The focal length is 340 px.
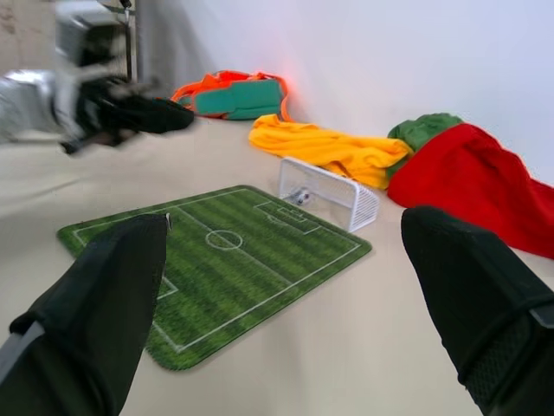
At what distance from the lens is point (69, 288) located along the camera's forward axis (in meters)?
0.06

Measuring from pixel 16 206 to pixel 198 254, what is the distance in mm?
204

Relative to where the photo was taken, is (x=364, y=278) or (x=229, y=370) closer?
(x=229, y=370)

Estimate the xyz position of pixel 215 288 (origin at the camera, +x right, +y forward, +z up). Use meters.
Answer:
(-0.044, 0.265, -0.065)

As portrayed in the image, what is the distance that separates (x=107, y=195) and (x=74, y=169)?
0.338ft

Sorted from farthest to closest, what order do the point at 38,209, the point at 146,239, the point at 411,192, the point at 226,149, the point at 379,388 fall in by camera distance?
the point at 226,149
the point at 411,192
the point at 38,209
the point at 379,388
the point at 146,239

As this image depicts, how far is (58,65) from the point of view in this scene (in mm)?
299

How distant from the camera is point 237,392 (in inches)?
7.35

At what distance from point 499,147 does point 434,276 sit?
1.610ft

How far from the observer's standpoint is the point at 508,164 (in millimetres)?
442

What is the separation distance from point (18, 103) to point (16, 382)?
36.3 cm

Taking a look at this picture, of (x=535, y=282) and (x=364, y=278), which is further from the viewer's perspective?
(x=364, y=278)

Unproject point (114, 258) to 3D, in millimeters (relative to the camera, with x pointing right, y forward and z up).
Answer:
(-32, 69, -11)

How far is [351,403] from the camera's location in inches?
7.29

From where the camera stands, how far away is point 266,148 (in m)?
0.66

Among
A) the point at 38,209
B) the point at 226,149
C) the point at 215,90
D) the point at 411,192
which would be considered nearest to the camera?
the point at 38,209

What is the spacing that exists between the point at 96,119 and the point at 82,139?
3.1 cm

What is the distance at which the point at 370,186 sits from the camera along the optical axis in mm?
540

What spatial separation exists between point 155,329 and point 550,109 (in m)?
0.72

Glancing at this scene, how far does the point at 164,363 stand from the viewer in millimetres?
197

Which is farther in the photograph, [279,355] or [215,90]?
[215,90]

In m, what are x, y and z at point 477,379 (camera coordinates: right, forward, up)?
(0.043, 0.069, -0.036)

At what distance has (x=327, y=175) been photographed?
0.39 m
